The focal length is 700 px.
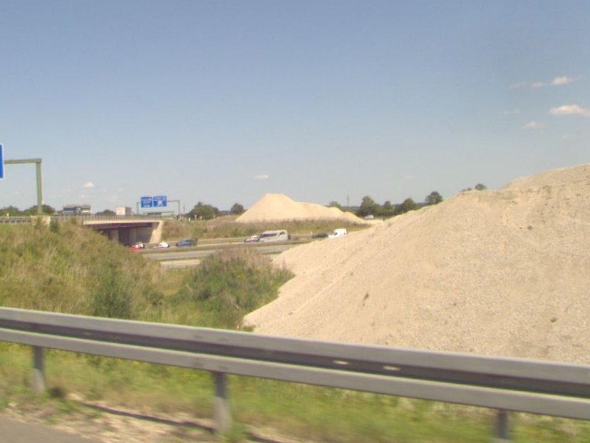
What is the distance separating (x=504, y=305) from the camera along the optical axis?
90.9 ft

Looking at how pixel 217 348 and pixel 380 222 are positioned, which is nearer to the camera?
pixel 217 348

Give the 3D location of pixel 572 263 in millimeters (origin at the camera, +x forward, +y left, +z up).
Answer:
(28065, -10426, -1533)

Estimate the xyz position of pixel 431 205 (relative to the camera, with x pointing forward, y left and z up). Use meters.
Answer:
(40.60, -7.53, 0.85)

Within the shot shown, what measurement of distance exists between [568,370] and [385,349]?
7202 millimetres

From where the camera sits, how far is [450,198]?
125 ft

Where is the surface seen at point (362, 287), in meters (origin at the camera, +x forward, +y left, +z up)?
(34.43, -3.15, -3.05)

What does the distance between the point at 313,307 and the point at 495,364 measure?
12940 millimetres

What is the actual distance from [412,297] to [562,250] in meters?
6.13

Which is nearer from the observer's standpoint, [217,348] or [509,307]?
[509,307]

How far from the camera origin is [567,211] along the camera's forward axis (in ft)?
101

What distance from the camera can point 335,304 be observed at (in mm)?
34657

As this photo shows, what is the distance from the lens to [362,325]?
3117cm

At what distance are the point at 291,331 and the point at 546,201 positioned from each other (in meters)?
13.3

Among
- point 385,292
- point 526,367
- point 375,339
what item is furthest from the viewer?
point 385,292

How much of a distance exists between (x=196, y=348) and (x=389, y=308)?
11524 mm

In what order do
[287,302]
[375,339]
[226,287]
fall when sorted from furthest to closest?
1. [226,287]
2. [287,302]
3. [375,339]

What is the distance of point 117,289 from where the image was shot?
133 feet

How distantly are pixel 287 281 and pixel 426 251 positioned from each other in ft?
66.5

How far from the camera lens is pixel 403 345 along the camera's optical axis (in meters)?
28.6

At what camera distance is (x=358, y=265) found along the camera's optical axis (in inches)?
1598

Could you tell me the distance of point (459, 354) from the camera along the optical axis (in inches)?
1047
